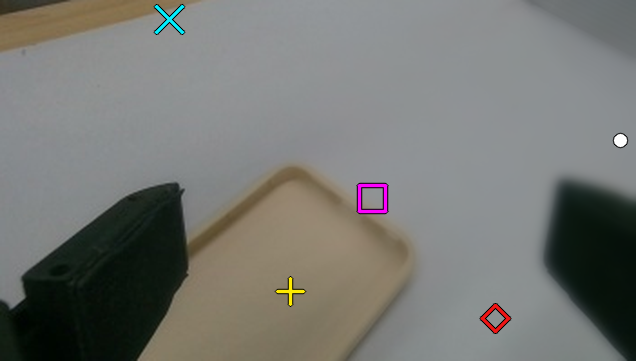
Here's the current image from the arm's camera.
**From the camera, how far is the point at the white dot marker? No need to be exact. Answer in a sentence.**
The range from the camera to the point at the white dot marker is 23 cm.

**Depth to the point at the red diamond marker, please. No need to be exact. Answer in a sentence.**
The distance from the camera to the point at the red diamond marker comes out to 16 cm.

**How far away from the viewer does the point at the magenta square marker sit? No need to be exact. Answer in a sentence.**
Along the camera's viewing axis, the point at the magenta square marker is 20 cm out.

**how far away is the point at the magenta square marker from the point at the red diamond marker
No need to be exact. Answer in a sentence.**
The point at the magenta square marker lies at a distance from the point at the red diamond marker of about 8 cm.

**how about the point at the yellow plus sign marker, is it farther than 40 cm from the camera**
No

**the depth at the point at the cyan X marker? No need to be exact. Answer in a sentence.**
By my estimate, the point at the cyan X marker is 30 cm from the camera.

